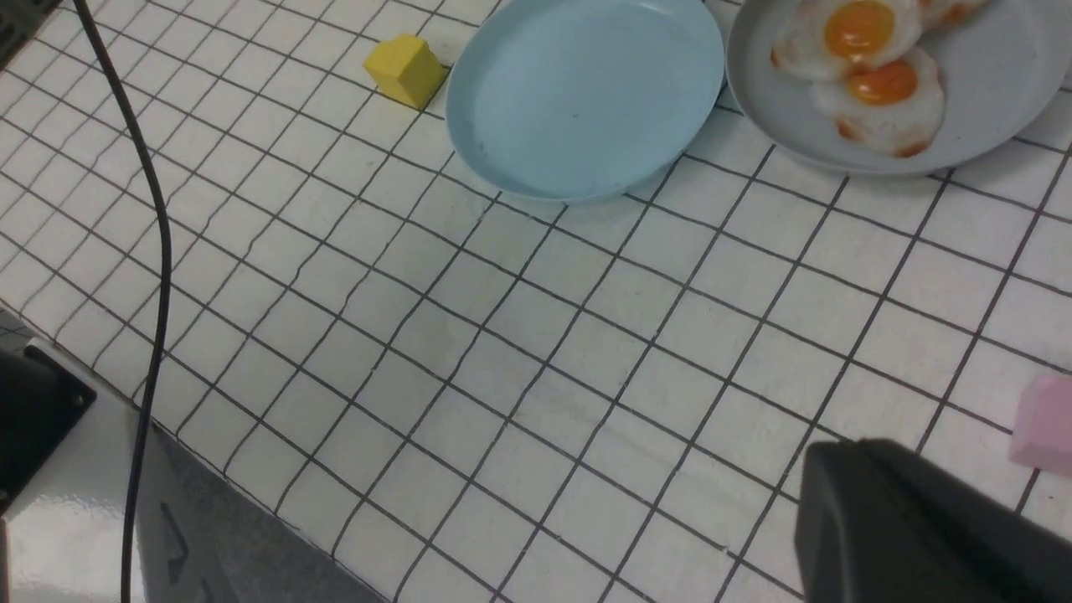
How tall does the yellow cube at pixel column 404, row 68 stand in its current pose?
Roughly 0.038 m
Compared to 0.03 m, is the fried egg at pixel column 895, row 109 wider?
Yes
